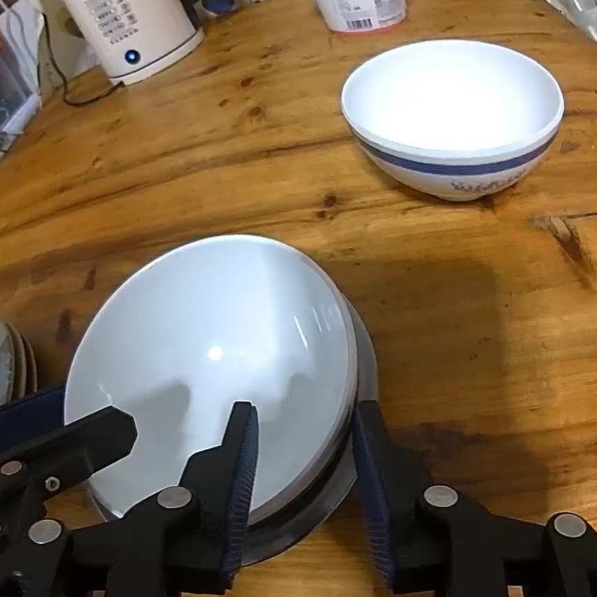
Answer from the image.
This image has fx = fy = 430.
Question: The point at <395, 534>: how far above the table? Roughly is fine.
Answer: 9 centimeters.

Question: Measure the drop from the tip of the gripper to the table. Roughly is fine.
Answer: 5 centimeters.

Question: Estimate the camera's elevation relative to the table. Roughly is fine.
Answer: 17 centimeters.

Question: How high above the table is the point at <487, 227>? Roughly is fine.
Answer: 0 centimeters.

